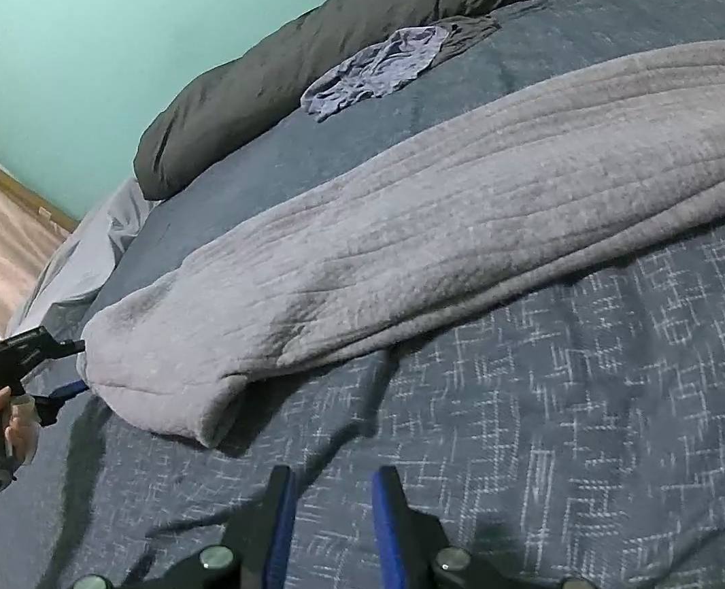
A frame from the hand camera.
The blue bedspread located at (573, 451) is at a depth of 13.4 cm.
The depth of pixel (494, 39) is 50.6 cm.
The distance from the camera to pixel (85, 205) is 164.4 cm.
